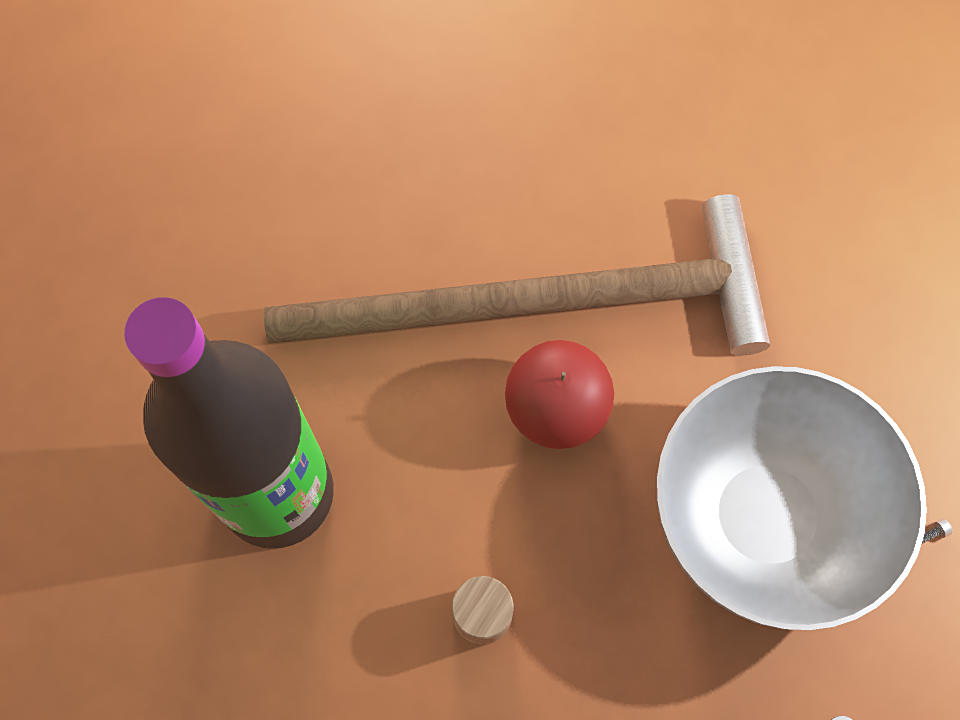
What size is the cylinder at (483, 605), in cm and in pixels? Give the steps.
Physical size ≈ 4.0 cm
Edges: (483, 576), (483, 643)
Apparent size = 643 - 576 = 67 px
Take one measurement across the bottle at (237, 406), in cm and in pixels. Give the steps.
Physical size ≈ 7.4 cm
Edges: (172, 472), (277, 367)
Apparent size = √((277 - 172)² + (472 - 367)²) = 148 px
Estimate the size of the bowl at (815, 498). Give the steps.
Physical size ≈ 16.0 cm
Edges: (657, 498), (925, 498)
Apparent size = 925 - 657 = 268 px
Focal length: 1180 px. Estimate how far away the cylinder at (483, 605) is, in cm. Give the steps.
Distance from the camera = focal length · physical size / apparent size = 1180 · 4.0 / 67 = 70.4 cm
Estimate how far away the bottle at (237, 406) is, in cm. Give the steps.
Distance from the camera = focal length · physical size / apparent size = 1180 · 7.4 / 148 = 59.0 cm
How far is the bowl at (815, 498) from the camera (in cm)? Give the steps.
Distance from the camera = focal length · physical size / apparent size = 1180 · 16.0 / 268 = 70.4 cm
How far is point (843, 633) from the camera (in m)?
0.75
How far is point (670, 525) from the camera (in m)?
0.74
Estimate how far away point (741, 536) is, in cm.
76.8
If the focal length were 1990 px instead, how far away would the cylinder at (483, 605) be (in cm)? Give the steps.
Distance from the camera = focal length · physical size / apparent size = 1990 · 4.0 / 67 = 118.8 cm
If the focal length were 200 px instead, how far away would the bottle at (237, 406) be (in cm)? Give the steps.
Distance from the camera = focal length · physical size / apparent size = 200 · 7.4 / 148 = 10.0 cm
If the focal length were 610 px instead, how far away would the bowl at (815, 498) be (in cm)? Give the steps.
Distance from the camera = focal length · physical size / apparent size = 610 · 16.0 / 268 = 36.4 cm
